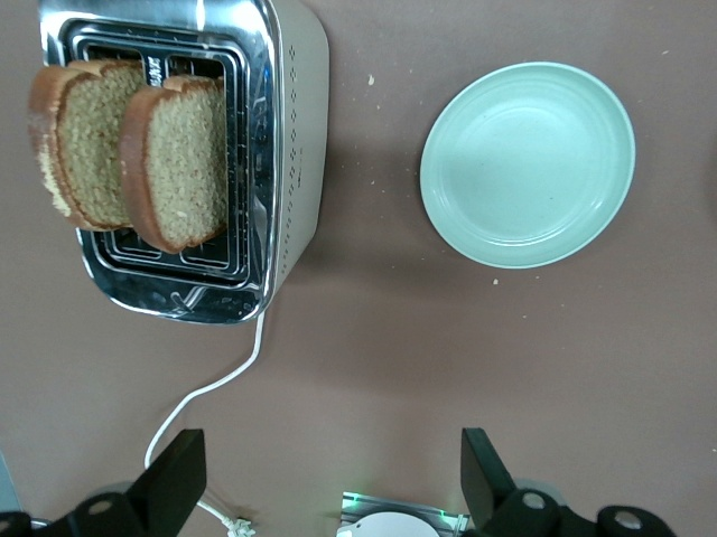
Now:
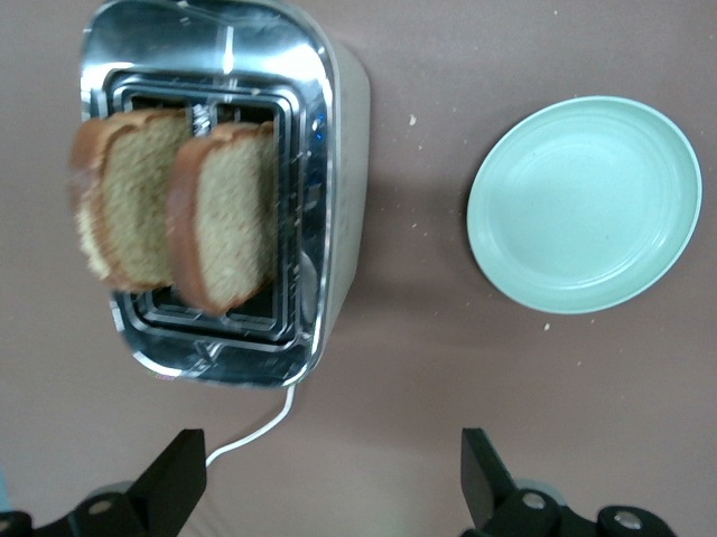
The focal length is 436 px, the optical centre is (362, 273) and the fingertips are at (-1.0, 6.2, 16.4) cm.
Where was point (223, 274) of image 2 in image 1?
[177, 216]
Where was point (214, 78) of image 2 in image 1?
[165, 31]
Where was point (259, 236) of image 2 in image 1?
[213, 184]
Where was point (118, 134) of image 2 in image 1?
[75, 81]
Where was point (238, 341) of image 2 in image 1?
[195, 281]
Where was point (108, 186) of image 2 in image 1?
[66, 130]
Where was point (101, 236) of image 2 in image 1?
[61, 177]
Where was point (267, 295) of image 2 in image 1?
[223, 240]
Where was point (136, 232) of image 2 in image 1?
[95, 175]
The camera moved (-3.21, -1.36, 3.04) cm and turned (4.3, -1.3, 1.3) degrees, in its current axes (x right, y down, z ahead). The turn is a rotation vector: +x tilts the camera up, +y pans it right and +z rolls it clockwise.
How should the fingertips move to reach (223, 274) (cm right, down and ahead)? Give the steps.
In image 1: (177, 216)
Lens distortion: small
Corrected for the turn = (177, 216) rotated by (-4.3, 1.3, -1.3) degrees = (189, 253)
Parallax in x = 189 − 223 = -34 px
Pixels from centre = 189 − 362 = -173 px
Depth = (focal length × move right − pixels from centre × move ahead) / parallax = (436 × (-3.21) − (-173) × 3.04) / (-34) = (-1399.56 − (-525.92)) / (-34) = -873.64 / (-34) = 25.7 cm
Right of the camera = (x − centre x) × depth / focal length = (223 − 362) × 25.7 / 436 = -8.2 cm
Down from the camera = (y − centre y) × depth / focal length = (274 − 273) × 25.7 / 436 = 0.1 cm
Offset = (right, down, depth) − fingertips = (-8.2, 0.1, 25.7) − (-1.0, 6.2, 16.4) = (-7.2, -6.1, 9.3) cm
If I closed now, would that point be between the fingertips? no
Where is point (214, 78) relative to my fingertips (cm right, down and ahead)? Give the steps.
In image 1: (165, 31)
Lens distortion: small
Corrected for the turn = (165, 31) rotated by (-4.3, 1.3, -1.3) degrees = (179, 78)
Parallax in x = 179 − 214 = -35 px
Pixels from centre = 179 − 362 = -183 px
Depth = (focal length × move right − pixels from centre × move ahead) / parallax = (436 × (-3.21) − (-183) × 3.04) / (-35) = (-1399.56 − (-556.32)) / (-35) = -843.24 / (-35) = 24.1 cm
Right of the camera ≈ -8.3 cm
Down from the camera ≈ -10.9 cm
Offset = (right, down, depth) − fingertips = (-8.3, -10.9, 24.1) − (-1.0, 6.2, 16.4) = (-7.3, -17.1, 7.7) cm
If I closed now, would that point be between the fingertips? no
